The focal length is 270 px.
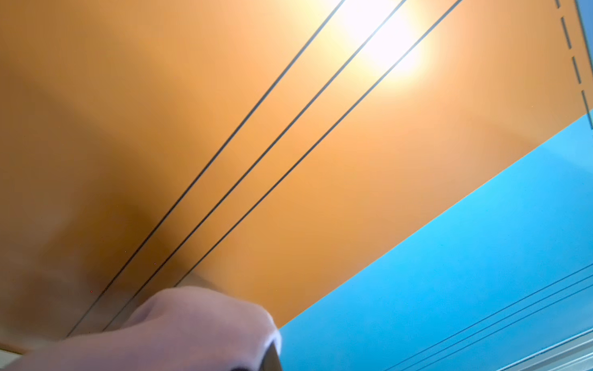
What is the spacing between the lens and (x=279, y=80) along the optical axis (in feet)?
0.810

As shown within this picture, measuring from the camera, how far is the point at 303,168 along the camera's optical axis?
0.984 ft

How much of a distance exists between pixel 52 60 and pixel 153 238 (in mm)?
192

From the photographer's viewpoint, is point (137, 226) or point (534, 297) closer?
point (137, 226)

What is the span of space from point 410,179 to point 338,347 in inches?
14.27

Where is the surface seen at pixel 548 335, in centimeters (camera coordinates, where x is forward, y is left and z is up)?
(66.2, -54.2, -30.9)

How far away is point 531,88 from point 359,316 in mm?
373

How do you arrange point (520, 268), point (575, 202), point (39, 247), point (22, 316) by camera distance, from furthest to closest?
point (520, 268) → point (575, 202) → point (22, 316) → point (39, 247)

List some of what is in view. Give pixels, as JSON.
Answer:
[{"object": "cloth", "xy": [115, 370]}]

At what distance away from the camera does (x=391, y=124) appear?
0.294 metres

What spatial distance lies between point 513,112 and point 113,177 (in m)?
0.417

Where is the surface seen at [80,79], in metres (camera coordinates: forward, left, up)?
(0.206, 0.181, 0.083)

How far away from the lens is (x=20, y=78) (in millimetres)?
195

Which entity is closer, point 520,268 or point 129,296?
point 129,296

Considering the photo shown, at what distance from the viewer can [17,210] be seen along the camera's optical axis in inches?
9.80

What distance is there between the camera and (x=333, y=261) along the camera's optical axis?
391 millimetres

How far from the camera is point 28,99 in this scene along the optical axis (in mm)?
204

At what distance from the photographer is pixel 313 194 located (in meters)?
0.321
